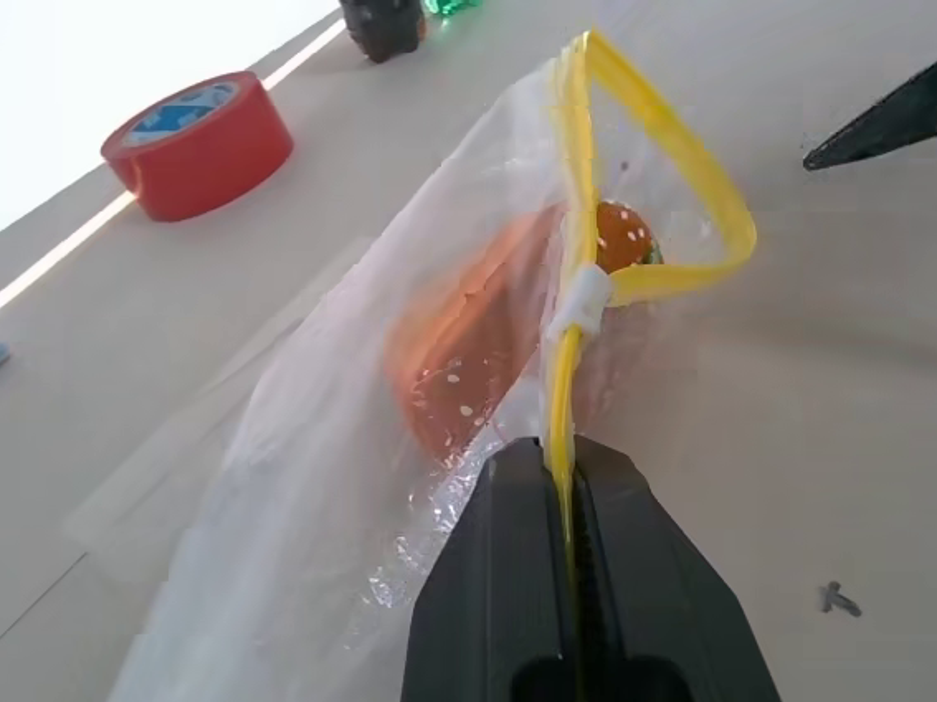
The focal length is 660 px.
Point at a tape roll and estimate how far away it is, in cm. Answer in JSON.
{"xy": [205, 144], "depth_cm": 37.6}
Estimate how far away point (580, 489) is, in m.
0.078
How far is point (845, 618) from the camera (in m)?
0.135
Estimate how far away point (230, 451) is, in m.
0.229
